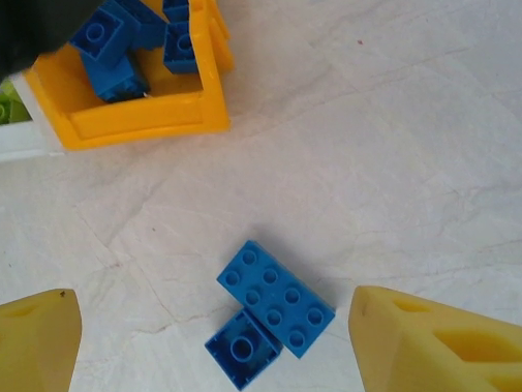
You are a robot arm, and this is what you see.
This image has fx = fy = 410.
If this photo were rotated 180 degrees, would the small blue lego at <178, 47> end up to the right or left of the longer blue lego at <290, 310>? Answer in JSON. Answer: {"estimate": "right"}
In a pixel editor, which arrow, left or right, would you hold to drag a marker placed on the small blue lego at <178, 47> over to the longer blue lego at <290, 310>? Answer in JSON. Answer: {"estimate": "right"}
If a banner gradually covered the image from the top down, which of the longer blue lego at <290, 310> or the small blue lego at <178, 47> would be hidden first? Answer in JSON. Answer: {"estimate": "the small blue lego"}
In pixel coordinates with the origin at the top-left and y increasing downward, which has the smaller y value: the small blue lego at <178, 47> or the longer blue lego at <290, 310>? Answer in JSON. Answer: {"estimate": "the small blue lego"}
